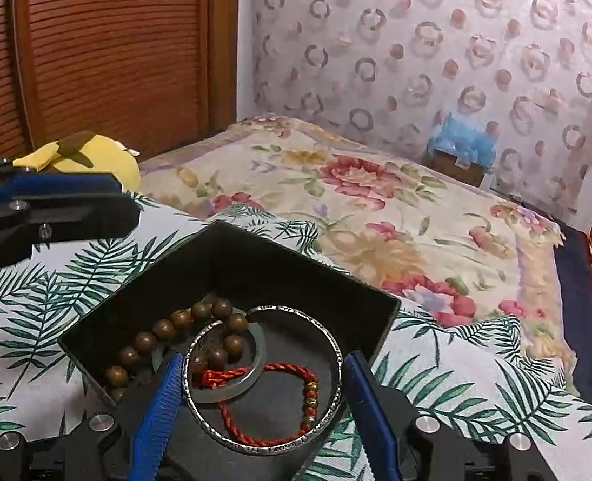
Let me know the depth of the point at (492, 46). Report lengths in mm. The depth is 1341 mm.
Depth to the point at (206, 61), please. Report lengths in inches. Close to 44.6 in.
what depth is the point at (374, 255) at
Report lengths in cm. I'd estimate 73.7 cm.
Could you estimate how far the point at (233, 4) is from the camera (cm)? Maybe 168.8 cm.
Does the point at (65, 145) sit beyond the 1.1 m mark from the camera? No.
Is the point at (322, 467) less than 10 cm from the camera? No.
